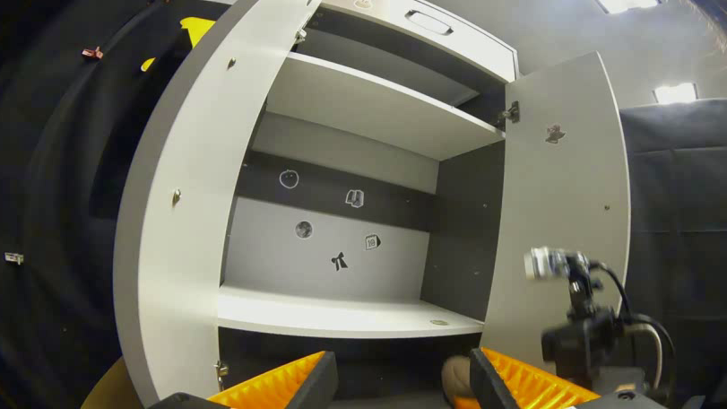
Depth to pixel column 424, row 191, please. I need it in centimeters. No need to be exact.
About 77cm
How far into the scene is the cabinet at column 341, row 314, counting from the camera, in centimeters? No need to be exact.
About 49cm
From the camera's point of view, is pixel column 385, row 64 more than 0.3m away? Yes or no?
Yes
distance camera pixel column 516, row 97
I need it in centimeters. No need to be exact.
About 53cm
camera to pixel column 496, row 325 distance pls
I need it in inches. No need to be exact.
About 18in
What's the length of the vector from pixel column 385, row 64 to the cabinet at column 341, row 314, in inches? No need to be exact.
About 25in
